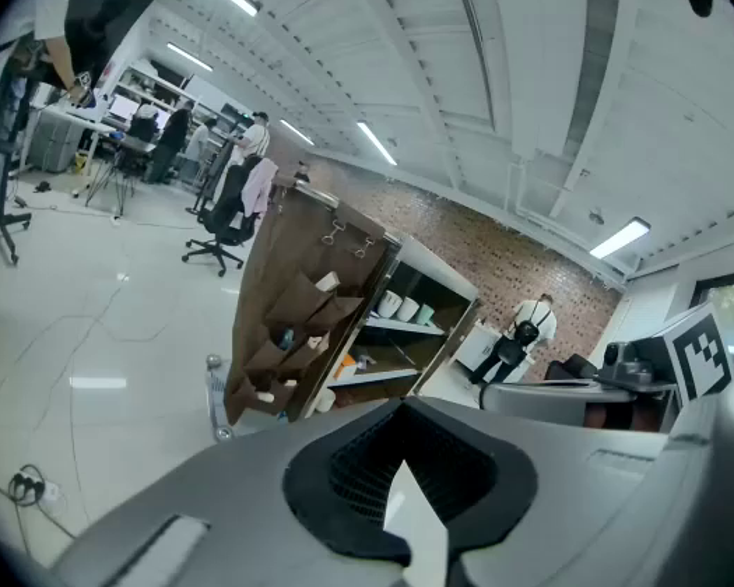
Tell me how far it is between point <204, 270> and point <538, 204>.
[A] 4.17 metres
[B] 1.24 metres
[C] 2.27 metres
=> A
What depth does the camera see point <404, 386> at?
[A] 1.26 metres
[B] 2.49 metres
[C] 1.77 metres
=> A
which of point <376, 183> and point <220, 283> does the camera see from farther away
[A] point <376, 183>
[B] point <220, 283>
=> A
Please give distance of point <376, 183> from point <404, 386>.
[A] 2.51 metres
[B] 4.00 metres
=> B
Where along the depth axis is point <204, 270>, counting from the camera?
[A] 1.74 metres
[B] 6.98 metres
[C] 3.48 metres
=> A
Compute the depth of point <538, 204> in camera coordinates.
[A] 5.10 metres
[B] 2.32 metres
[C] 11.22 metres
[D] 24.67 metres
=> B
